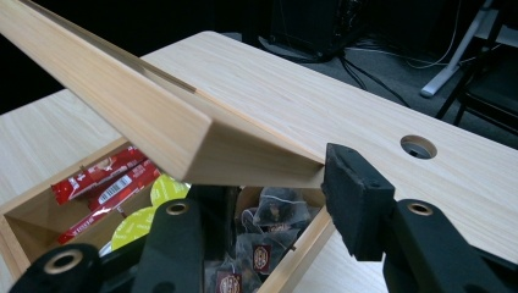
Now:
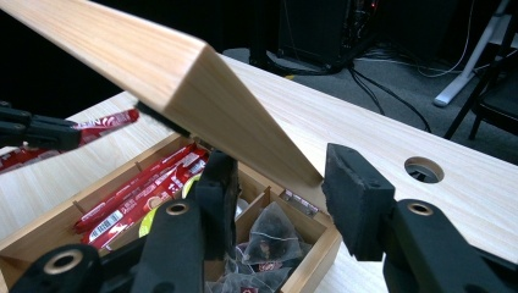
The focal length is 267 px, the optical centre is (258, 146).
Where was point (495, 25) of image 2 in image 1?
[481, 19]
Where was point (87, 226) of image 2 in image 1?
[94, 192]
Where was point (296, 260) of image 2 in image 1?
[304, 222]
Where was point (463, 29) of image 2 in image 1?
[451, 22]
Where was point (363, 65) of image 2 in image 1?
[353, 54]
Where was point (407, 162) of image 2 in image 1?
[403, 140]
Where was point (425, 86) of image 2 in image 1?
[413, 77]
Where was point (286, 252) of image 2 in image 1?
[294, 215]
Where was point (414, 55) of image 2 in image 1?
[404, 46]
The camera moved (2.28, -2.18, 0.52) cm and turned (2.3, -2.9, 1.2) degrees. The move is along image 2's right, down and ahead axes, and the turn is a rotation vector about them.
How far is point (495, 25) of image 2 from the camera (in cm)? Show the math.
Match in image 1: (481, 19)
Lens distortion: small
Without the rotation = (481, 19) rotated by (-2.3, 2.9, -1.2) degrees = (498, 22)
Shift in x = 498 - 495 = 3 px, too small to triangulate
Depth by eye ≈ 138.7 cm
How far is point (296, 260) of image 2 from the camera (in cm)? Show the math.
Match in image 1: (304, 222)
Lens distortion: small
Without the rotation = (304, 222) rotated by (-2.3, 2.9, -1.2) degrees = (320, 233)
Shift in y = 233 - 260 = -27 px
Pixels from centre = 233 - 146 = 87 px
Depth = (focal length × move down - pixels from centre × move ahead) / shift = (267 × (-2.18) - 87 × 0.52) / (-27) = (-582.06 - 45.24) / (-27) = -627.3 / (-27) = 23.2 cm
